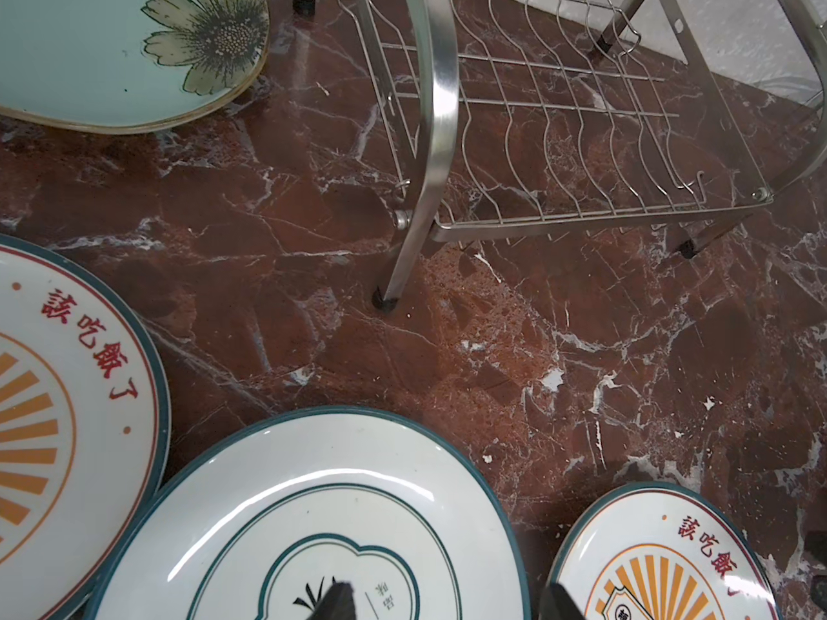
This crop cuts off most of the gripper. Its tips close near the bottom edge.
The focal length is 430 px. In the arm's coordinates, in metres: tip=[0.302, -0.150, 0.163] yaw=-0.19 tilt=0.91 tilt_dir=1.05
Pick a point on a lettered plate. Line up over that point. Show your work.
Lettered plate: at (2, 395)
Going straight down, the gripper lands at: (338, 575)
Offset right in the image ≈ -0.154 m
Offset up in the image ≈ 0.073 m
Image right, in the arm's axes = (cos(yaw), sin(yaw)) = (cos(-0.19), sin(-0.19)) = (0.982, -0.189)
Image up, in the arm's axes = (-sin(yaw), cos(yaw)) = (0.189, 0.982)
Move = offset right × image right + offset up × image up = -0.154 × (0.982, -0.189) + 0.073 × (0.189, 0.982) = (-0.137, 0.101) m
New position = tip + move = (0.302, -0.150) + (-0.137, 0.101) = (0.165, -0.049) m
Length of the move = √((-0.137)² + 0.101²) = 0.170 m
Lined up before the move (within 0.02 m)? 0.170 ≥ 0.02, so no
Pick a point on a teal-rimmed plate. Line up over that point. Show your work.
Teal-rimmed plate: at (660, 572)
Going straight down, the gripper lands at: (338, 575)
Offset right in the image ≈ 0.219 m
Offset up in the image ≈ -0.004 m
Image right, in the arm's axes = (cos(yaw), sin(yaw)) = (cos(-0.19), sin(-0.19)) = (0.982, -0.189)
Image up, in the arm's axes = (-sin(yaw), cos(yaw)) = (0.189, 0.982)
Move = offset right × image right + offset up × image up = 0.219 × (0.982, -0.189) + (-0.004) × (0.189, 0.982) = (0.214, -0.045) m
New position = tip + move = (0.302, -0.150) + (0.214, -0.045) = (0.516, -0.195) m
Length of the move = √(0.214² + (-0.045)²) = 0.219 m
Lined up before the move (within 0.02 m)? 0.219 ≥ 0.02, so no
